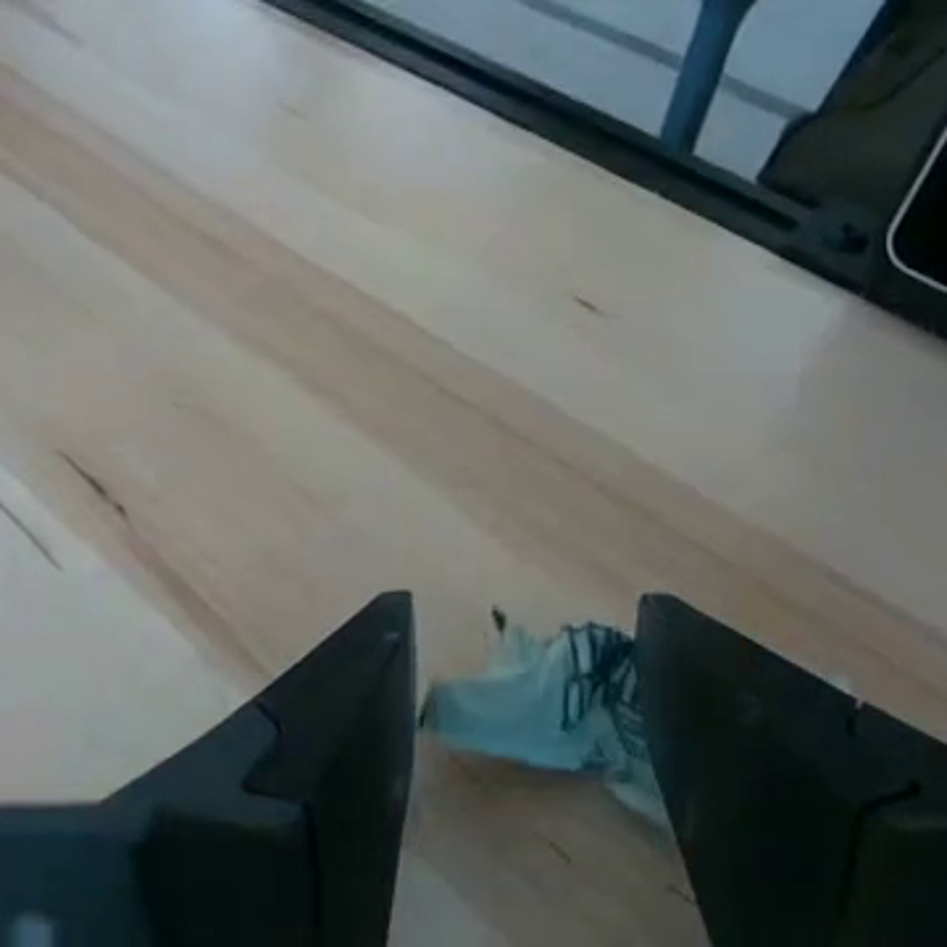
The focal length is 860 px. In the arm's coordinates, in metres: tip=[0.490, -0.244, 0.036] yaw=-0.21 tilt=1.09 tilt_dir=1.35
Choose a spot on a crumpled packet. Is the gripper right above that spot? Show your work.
Crumpled packet: at (537, 706)
Where the gripper would land: (530, 629)
Error right in the picture ≈ 0.000 m
Error up in the picture ≈ -0.011 m
Picture right, in the arm's axes = (cos(yaw), sin(yaw)) = (cos(-0.21), sin(-0.21)) = (0.978, -0.208)
Picture up, in the arm's axes = (-sin(yaw), cos(yaw)) = (0.208, 0.978)
Move = error right · picture right + error up · picture up = 0.000 · (0.978, -0.208) + (-0.011) · (0.208, 0.978) = (-0.002, -0.011) m
New position = tip + move = (0.490, -0.244) + (-0.002, -0.011) = (0.488, -0.255) m
Length of the move = √((-0.002)² + (-0.011)²) = 0.011 m
Lined up (within 0.02 m)? 0.011 < 0.02, so yes
